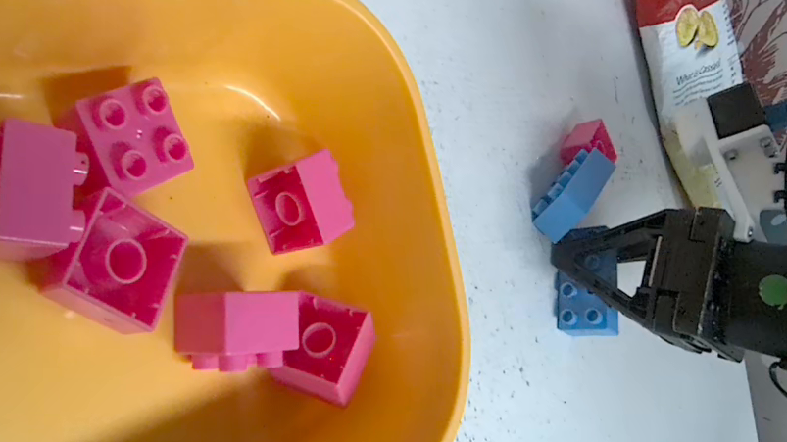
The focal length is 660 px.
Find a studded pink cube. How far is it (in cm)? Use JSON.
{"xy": [299, 199], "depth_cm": 25.4}
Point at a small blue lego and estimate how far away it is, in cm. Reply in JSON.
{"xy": [580, 182], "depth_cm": 42.8}
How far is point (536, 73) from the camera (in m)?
0.458
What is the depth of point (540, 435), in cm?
39.8
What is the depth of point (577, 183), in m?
0.426
